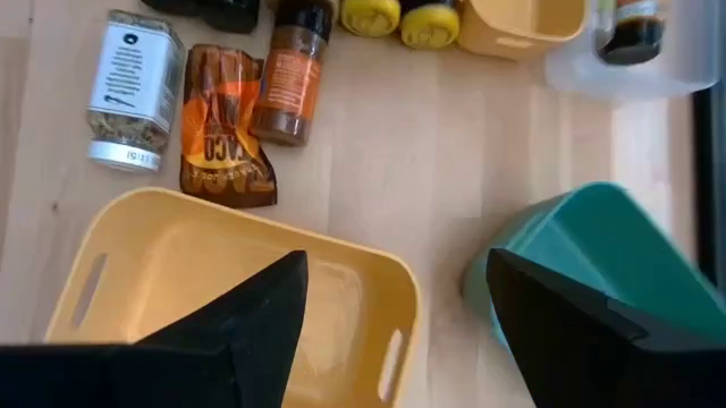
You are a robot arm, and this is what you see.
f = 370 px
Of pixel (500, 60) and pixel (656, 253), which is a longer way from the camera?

pixel (500, 60)

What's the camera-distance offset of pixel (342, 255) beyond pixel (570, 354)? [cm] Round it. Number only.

23

